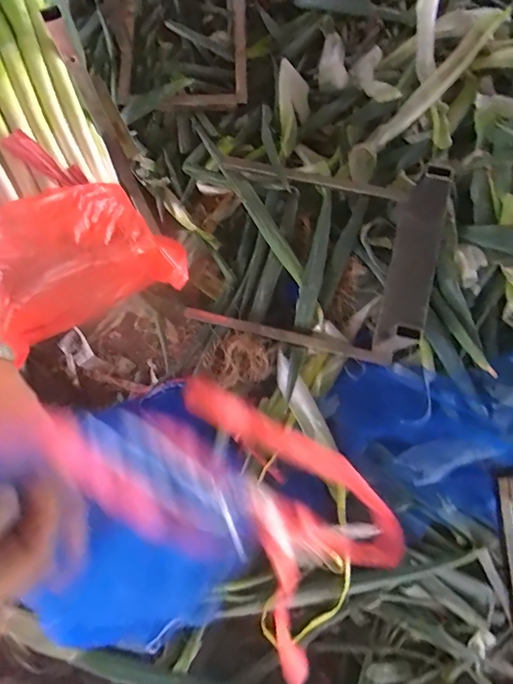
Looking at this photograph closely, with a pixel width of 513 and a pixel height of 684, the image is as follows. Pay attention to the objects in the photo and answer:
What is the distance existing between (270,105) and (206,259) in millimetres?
389

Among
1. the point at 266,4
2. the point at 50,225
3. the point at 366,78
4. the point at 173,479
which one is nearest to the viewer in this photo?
the point at 173,479

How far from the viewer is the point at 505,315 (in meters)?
0.736

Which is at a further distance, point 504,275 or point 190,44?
point 190,44

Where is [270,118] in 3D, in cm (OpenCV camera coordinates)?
(3.0, -49.3, 93.5)

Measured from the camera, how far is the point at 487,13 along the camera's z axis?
2.644 feet

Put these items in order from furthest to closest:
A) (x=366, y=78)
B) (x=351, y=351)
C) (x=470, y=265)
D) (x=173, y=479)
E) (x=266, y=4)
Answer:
1. (x=266, y=4)
2. (x=366, y=78)
3. (x=351, y=351)
4. (x=470, y=265)
5. (x=173, y=479)

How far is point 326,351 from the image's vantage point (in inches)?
31.42

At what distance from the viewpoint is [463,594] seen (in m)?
0.718

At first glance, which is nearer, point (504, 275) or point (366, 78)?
point (504, 275)

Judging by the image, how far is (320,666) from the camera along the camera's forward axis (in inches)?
28.29

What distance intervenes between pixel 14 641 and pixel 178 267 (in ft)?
2.119

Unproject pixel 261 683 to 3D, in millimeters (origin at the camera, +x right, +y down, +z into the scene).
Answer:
(8, 530, 702)

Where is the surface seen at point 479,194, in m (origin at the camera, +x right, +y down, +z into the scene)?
(0.404, -0.268, 0.772)

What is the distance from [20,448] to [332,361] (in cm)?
63.2

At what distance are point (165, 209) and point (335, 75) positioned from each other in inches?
18.77

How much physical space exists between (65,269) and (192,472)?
407 millimetres

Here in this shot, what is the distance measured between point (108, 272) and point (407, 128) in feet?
2.205

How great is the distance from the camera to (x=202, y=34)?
1.030 metres

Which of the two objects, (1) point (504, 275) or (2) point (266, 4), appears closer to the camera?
(1) point (504, 275)

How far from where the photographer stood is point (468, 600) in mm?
717

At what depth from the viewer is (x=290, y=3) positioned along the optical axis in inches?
41.15

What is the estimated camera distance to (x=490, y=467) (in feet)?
2.463
